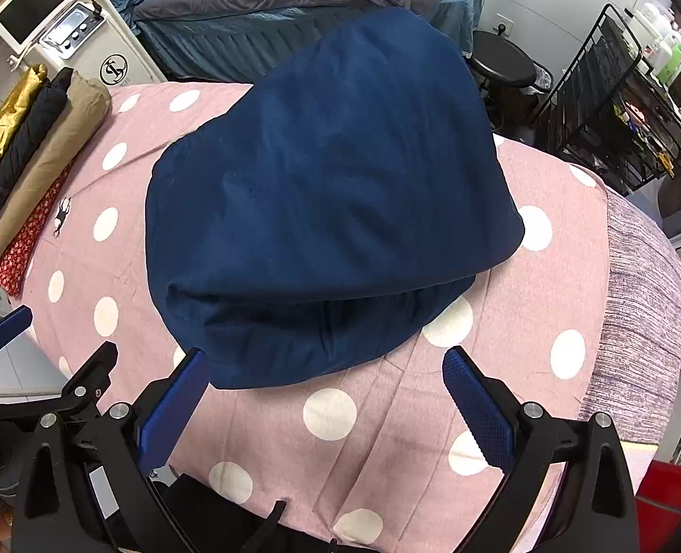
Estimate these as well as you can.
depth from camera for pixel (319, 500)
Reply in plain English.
I'd estimate 30.6cm.
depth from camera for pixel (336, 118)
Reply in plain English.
I'd estimate 14.8cm.
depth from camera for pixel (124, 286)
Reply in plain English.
I'd estimate 38.7cm.
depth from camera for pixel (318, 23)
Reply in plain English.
I'd estimate 65.6cm.
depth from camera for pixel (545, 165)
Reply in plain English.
I'd estimate 36.7cm.
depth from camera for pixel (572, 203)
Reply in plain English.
I'd estimate 34.4cm.
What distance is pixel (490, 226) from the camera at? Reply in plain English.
Around 22.1cm.
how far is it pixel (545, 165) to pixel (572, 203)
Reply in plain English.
I get 7.7cm.
